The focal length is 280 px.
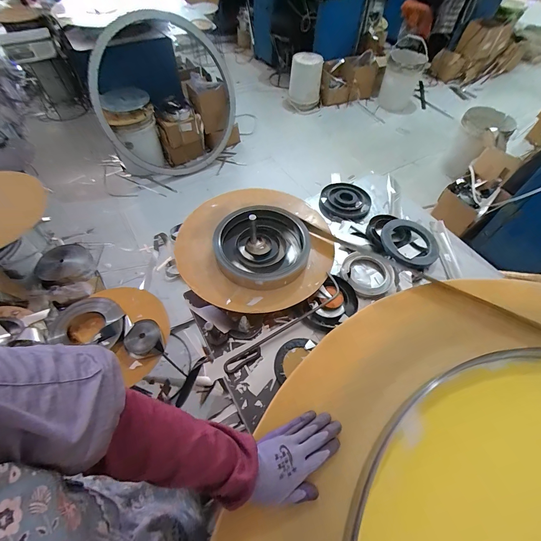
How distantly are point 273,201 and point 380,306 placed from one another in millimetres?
407

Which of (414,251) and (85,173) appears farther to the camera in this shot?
(85,173)

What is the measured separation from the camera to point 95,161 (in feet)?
7.32

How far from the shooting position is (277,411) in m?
0.51

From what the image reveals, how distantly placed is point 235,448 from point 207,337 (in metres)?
0.27

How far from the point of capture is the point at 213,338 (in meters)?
0.62

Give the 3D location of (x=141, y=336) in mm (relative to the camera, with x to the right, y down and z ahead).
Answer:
(-419, 215, 916)

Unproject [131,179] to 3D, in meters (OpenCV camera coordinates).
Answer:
(-1.018, -0.664, 2.065)

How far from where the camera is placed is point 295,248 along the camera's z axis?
0.72 meters

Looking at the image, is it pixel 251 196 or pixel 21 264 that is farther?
pixel 21 264

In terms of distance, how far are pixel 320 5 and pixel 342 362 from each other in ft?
8.97

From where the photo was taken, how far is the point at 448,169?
2.08m

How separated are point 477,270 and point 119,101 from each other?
7.064ft

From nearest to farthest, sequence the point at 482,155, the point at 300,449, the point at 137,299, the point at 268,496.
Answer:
the point at 268,496 < the point at 300,449 < the point at 137,299 < the point at 482,155

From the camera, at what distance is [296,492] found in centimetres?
42.4

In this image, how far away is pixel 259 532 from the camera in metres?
0.67

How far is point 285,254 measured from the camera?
0.68 m

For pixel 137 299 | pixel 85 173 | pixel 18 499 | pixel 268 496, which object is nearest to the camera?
pixel 18 499

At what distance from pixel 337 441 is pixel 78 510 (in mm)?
370

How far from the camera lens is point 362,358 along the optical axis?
1.811 ft

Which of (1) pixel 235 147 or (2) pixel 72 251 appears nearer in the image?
(2) pixel 72 251

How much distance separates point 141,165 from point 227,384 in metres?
1.93

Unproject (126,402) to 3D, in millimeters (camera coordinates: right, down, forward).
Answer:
(-171, 157, 336)
